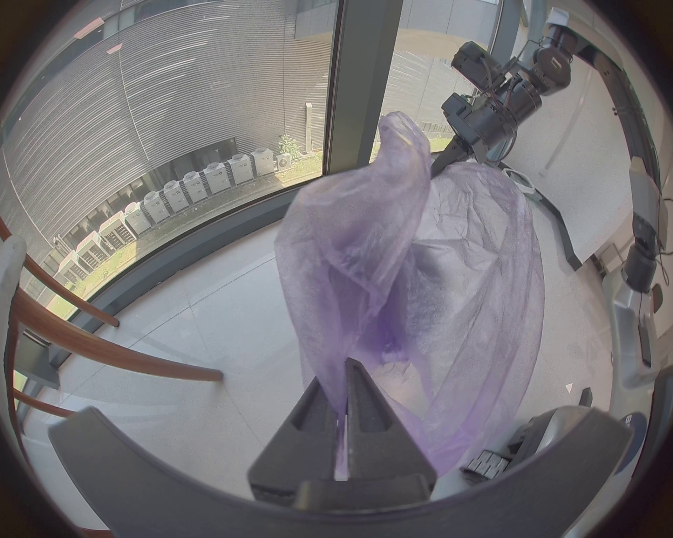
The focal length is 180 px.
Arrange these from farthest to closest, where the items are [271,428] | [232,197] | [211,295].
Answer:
[232,197] > [211,295] > [271,428]

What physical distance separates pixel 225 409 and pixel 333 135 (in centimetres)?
84.1

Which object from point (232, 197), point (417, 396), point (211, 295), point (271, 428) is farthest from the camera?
point (232, 197)

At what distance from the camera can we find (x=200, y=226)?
1.660 ft

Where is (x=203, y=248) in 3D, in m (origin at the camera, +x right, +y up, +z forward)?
(-0.407, 0.064, 0.485)

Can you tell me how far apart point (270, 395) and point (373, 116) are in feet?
2.535

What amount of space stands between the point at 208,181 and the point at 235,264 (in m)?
0.271

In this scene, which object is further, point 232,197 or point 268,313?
point 232,197

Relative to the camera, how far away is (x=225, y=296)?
0.441 m

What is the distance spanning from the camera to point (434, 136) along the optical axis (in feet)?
3.283

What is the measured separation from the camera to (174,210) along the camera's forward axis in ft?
1.394

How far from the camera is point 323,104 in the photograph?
47.7cm

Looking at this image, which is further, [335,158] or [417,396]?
[335,158]

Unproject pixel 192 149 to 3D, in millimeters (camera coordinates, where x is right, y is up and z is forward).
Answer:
(-385, 325, 355)

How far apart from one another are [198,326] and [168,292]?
0.168 m

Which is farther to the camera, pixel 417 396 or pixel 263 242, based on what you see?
pixel 263 242

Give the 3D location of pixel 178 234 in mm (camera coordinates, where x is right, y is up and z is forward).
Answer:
(-510, 115, 474)

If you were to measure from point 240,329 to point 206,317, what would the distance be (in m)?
0.105

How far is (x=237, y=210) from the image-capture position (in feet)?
1.847

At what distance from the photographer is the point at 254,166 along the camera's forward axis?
515mm

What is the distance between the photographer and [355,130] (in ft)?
1.564

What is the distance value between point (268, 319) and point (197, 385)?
9.25 inches

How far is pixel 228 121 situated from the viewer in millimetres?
365
